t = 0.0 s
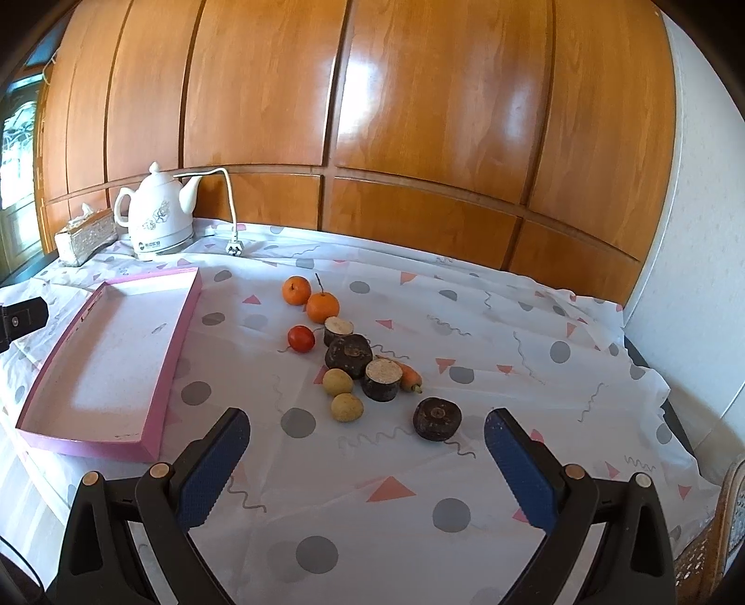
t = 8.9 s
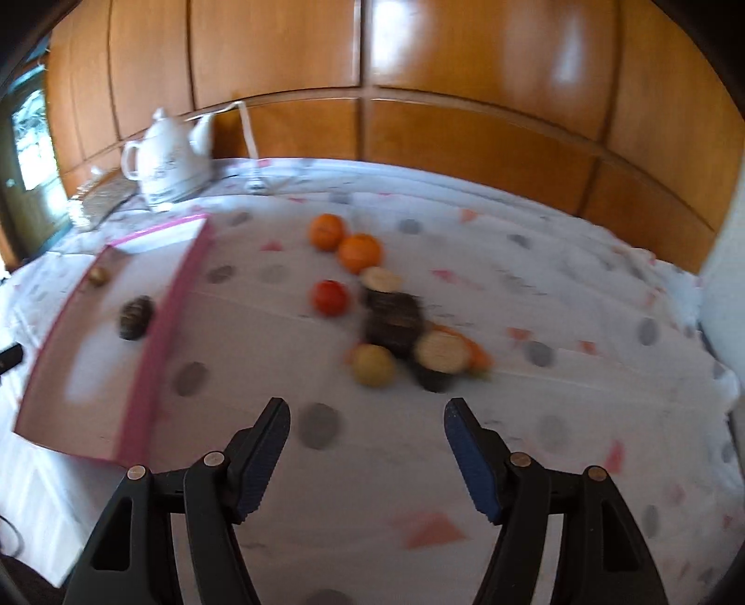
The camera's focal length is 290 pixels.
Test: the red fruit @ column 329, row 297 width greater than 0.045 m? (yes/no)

no

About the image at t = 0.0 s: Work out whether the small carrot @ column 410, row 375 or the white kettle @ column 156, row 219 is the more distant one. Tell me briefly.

The white kettle, by depth.

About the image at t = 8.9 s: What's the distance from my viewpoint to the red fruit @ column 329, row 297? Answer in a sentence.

I'd say 0.216 m.

